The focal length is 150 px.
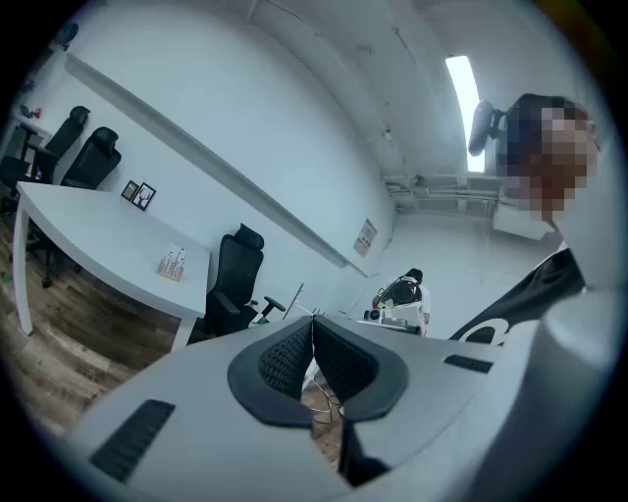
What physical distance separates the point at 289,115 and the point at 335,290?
227.2 centimetres

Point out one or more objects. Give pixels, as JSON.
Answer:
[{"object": "holder", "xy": [173, 264]}]

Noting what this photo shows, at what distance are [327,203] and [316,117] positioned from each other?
3.293 ft

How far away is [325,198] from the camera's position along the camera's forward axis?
1.596m

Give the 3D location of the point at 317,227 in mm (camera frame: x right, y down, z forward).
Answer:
(49, -235, 1605)

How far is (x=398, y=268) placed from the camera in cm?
216.7

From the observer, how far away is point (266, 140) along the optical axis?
110.8 centimetres

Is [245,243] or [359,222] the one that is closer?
[245,243]

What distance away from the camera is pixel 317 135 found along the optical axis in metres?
1.382

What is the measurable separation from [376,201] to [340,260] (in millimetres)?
1094

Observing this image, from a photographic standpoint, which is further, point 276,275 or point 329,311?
point 329,311

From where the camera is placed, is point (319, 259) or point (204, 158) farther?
point (319, 259)

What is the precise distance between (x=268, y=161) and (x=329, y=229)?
0.969m

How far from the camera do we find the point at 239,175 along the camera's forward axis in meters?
1.085

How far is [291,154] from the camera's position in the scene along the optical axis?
1.273 m

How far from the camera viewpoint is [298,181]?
1375 mm

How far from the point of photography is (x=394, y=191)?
2251 mm

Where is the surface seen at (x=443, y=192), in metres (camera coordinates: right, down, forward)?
(1.962, -0.859, 1.731)
